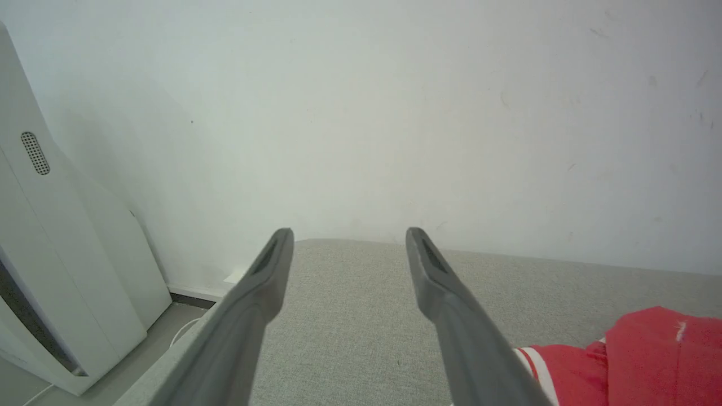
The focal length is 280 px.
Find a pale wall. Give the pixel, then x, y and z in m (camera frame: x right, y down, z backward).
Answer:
[395,113], at (0.067, -0.147, -0.498)

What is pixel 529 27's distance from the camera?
1.301 feet

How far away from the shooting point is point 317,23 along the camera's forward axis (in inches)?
18.57

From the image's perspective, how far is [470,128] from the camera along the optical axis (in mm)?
474

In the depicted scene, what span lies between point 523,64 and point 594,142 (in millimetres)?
172

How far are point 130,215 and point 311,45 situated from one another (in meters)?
0.681

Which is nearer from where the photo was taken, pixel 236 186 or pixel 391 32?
pixel 391 32

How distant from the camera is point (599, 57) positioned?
1.266ft

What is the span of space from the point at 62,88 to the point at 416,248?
40.67 inches

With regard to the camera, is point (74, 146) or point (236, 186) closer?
point (236, 186)

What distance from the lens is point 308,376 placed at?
24.6cm

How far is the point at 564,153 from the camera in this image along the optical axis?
1.470 feet

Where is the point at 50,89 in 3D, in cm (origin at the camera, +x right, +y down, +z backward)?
(-82.5, -28.6, -69.5)

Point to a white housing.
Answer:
[56,253]

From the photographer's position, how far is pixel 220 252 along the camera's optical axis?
769 millimetres

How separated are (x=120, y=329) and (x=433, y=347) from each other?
0.822 metres

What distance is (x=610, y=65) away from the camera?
0.386 meters

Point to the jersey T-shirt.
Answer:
(648, 355)

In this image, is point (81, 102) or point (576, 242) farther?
point (81, 102)

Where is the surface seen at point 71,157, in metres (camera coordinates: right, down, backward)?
(-0.835, -0.111, -0.774)
